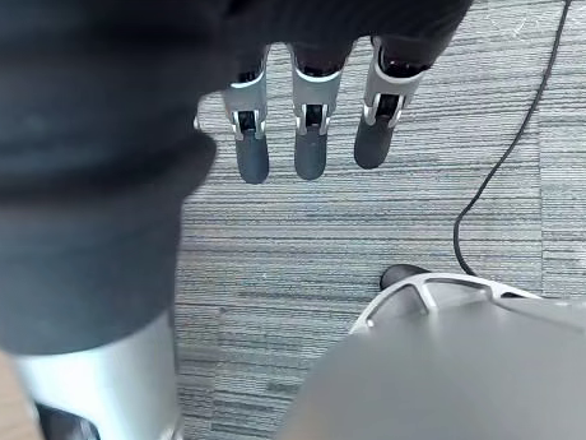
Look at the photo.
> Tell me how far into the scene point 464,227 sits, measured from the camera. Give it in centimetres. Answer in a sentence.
The depth of point 464,227 is 56 centimetres.
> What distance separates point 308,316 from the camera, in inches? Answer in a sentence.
Point 308,316 appears at a camera distance of 23 inches.
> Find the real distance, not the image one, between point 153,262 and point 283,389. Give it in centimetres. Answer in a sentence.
The actual distance between point 153,262 and point 283,389 is close to 55 centimetres.
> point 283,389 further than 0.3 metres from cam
yes
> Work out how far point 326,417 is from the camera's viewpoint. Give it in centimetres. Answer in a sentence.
Looking through the camera, point 326,417 is about 14 centimetres away.
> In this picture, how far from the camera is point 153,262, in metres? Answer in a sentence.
Along the camera's viewing axis, point 153,262 is 0.06 metres out.
